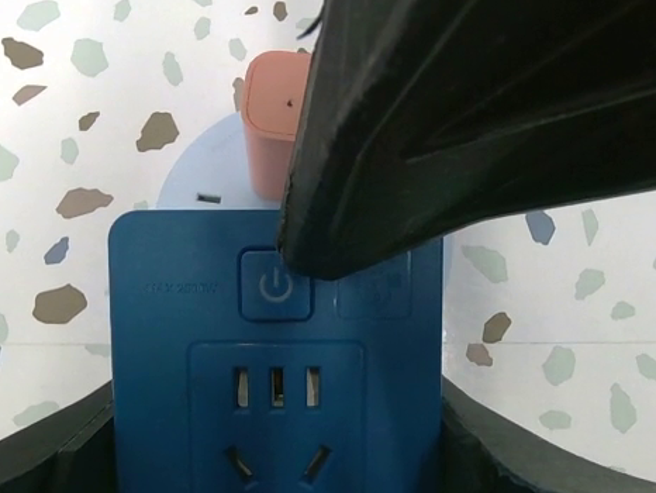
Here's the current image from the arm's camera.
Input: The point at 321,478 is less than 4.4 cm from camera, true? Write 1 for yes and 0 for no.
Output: 0
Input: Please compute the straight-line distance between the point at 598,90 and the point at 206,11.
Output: Roughly 22 cm.
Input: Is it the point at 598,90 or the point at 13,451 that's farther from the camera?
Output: The point at 13,451.
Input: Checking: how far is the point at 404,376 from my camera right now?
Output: Roughly 10 cm.
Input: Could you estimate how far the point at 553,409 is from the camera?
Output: Roughly 20 cm.
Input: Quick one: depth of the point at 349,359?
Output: Roughly 10 cm.
